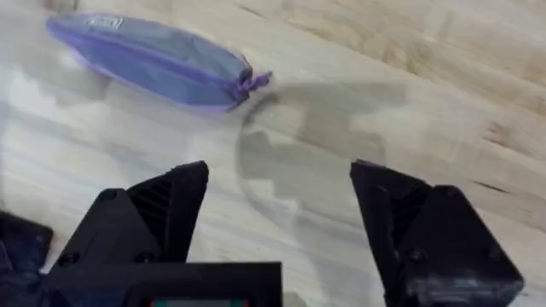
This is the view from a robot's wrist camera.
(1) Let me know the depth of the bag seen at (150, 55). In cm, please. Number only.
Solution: 32.4
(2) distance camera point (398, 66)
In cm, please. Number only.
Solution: 40.9
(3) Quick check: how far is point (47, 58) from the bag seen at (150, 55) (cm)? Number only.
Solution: 19.1
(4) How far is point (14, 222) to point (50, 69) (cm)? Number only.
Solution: 21.9
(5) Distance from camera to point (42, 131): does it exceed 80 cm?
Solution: no
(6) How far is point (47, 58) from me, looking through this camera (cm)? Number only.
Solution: 40.8
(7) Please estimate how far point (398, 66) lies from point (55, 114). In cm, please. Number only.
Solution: 46.2
